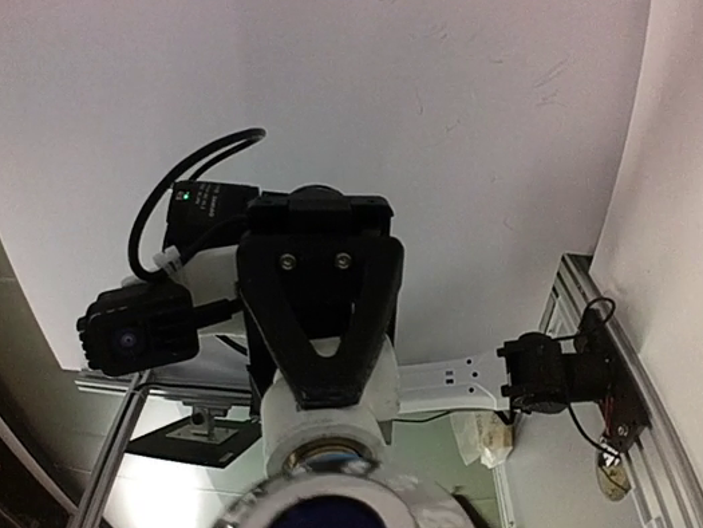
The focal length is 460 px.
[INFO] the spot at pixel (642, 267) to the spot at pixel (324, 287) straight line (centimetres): 46.4
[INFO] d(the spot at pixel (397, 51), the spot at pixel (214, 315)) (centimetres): 40.5
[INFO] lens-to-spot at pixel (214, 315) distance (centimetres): 20.7
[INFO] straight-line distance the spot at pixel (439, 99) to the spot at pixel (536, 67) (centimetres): 12.5
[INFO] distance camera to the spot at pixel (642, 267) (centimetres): 47.6
